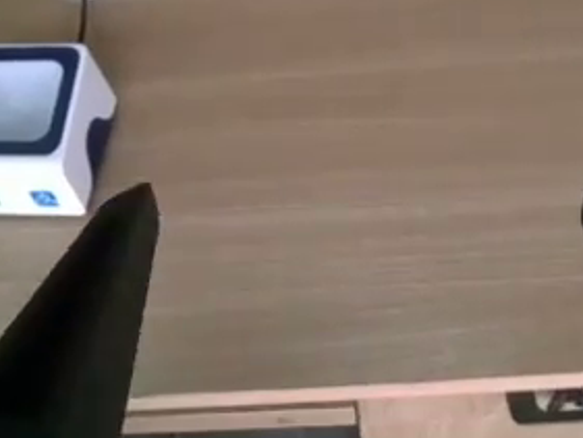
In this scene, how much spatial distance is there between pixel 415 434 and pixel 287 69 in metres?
0.370

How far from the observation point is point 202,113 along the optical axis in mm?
518

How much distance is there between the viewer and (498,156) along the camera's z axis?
1.565 feet

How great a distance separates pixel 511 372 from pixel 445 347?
1.64 inches

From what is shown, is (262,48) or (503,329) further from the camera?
(262,48)

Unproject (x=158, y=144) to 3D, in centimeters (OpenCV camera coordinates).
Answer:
(-9.8, -5.5, 50.7)

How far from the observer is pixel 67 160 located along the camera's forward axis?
45.8 cm

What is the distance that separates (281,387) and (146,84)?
0.268 meters

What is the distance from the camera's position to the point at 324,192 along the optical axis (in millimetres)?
473

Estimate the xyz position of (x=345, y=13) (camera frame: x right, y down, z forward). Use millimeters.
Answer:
(45, -169, 560)

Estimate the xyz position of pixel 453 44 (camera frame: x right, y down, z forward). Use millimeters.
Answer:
(128, -137, 533)

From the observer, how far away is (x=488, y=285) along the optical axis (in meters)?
0.429

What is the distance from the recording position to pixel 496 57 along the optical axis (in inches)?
20.56

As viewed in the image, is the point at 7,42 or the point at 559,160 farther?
the point at 7,42

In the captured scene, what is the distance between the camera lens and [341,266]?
1.454ft

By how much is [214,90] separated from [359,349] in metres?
0.236

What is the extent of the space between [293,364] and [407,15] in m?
0.306

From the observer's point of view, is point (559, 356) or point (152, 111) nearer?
point (559, 356)

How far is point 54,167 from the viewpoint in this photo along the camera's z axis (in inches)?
17.80

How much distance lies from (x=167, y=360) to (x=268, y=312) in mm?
70

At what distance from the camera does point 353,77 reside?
1.719 ft
